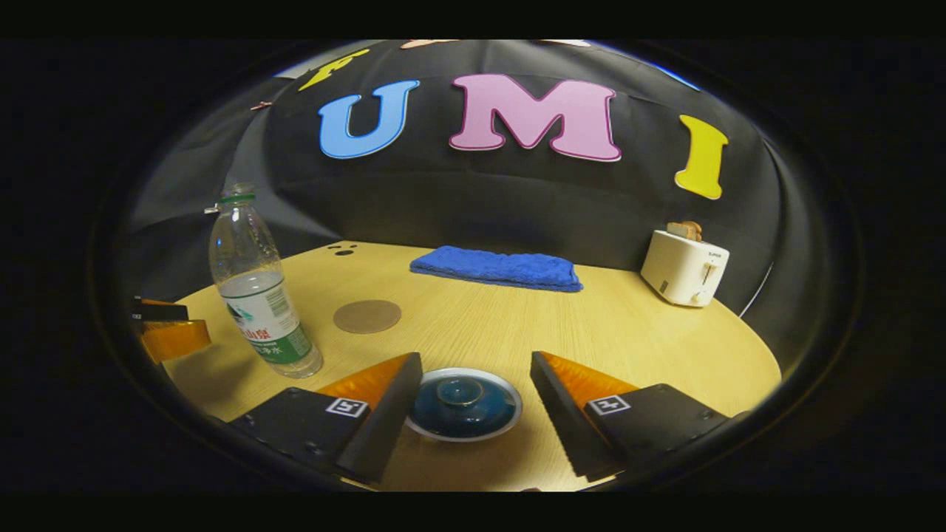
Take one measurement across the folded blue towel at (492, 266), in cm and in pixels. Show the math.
Actual span: about 35.4 cm
Edges: (414, 259), (576, 275)
Span in pixels = sqrt((576 - 414)^2 + (275 - 259)^2) = 163 px
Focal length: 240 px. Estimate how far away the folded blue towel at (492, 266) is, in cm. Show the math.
Depth = focal length * actual span / span in pixels = 240 * 35.4 / 163 = 52.1 cm
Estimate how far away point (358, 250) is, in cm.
64.8
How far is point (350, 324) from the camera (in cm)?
29.5
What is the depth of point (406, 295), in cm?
39.6
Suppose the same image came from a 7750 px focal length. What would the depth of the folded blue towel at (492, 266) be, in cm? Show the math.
Depth = focal length * actual span / span in pixels = 7750 * 35.4 / 163 = 1683.1 cm
